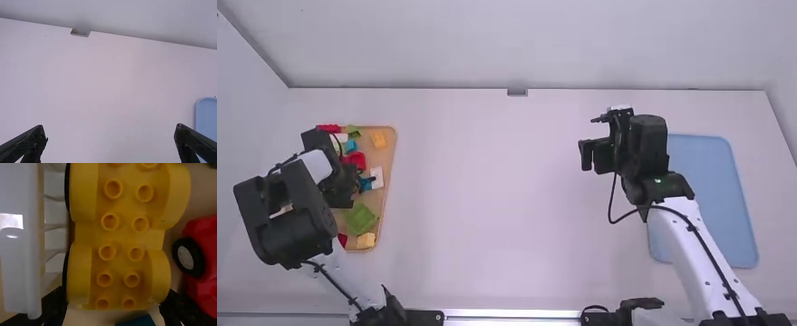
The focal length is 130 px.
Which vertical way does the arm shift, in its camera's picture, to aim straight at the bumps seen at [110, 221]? up
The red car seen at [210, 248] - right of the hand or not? yep
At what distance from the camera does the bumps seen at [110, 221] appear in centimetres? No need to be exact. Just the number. 7
